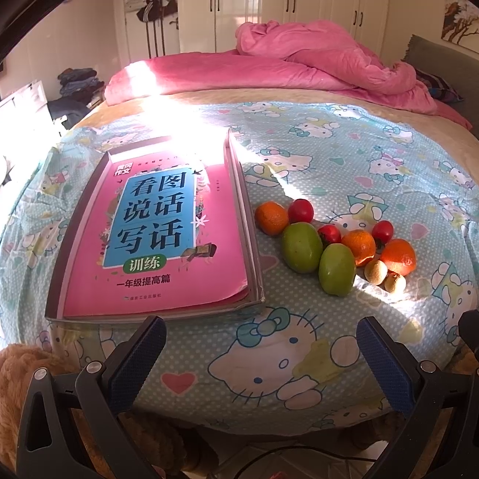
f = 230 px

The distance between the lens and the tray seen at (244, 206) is 23.2 cm.
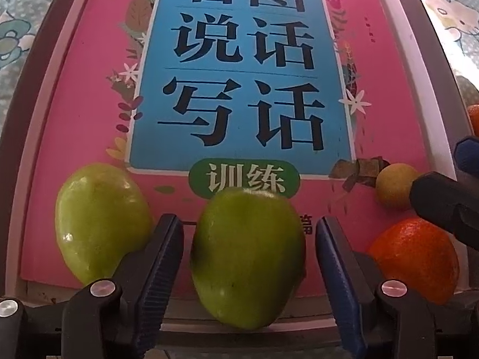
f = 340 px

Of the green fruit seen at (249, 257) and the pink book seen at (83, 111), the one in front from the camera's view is the green fruit.
